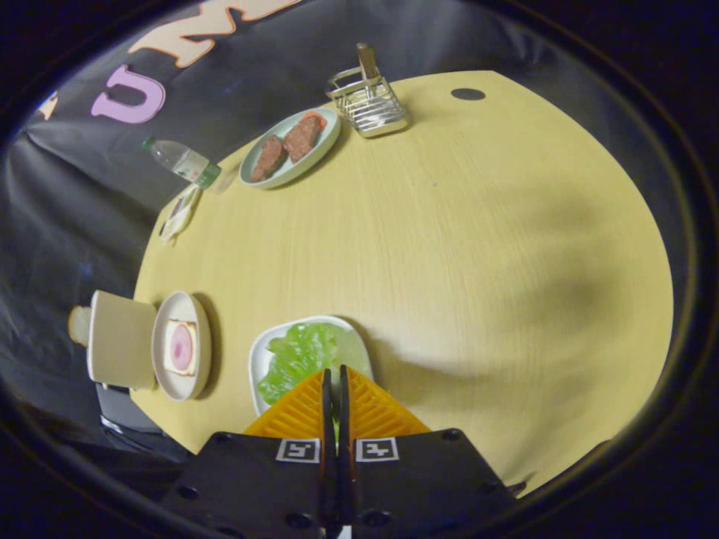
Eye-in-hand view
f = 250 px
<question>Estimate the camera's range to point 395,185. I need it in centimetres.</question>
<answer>Its depth is about 26.6 cm.</answer>
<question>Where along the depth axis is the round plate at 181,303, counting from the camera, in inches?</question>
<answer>It's 13.5 in away.</answer>
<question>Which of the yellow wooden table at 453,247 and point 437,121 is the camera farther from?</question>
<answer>Point 437,121 is deeper.</answer>
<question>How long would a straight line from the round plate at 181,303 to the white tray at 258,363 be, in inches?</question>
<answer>The distance is about 9.3 in.</answer>
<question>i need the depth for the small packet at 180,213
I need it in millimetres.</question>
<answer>I'd estimate 501 mm.</answer>
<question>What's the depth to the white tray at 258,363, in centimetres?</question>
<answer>Somewhere near 23.2 cm.</answer>
